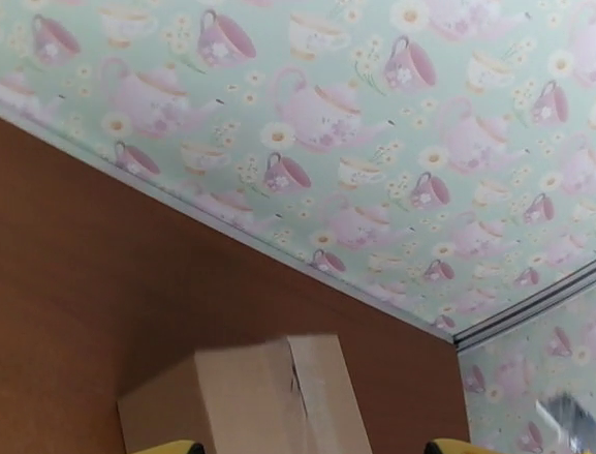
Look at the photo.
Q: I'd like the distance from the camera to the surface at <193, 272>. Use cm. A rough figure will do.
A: That's 49 cm.
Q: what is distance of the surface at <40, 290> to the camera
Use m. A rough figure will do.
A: It's 0.35 m away.
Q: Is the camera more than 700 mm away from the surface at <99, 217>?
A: nope
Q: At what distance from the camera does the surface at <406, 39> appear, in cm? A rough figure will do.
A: Its depth is about 40 cm.
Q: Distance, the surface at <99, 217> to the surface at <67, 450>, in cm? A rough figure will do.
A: About 24 cm apart.
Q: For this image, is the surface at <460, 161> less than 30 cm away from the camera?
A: nope
